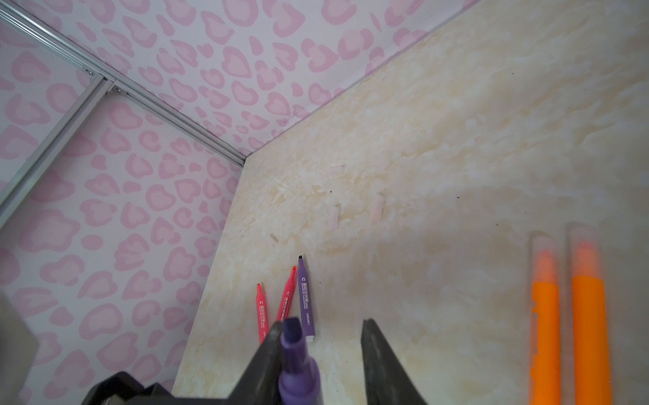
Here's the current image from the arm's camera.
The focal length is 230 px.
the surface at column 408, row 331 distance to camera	23.8 centimetres
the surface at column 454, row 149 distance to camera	28.4 centimetres
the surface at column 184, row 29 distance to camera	49.2 centimetres
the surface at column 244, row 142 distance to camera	78.1 centimetres
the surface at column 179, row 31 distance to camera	49.7 centimetres
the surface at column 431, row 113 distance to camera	32.8 centimetres
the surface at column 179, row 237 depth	66.6 centimetres
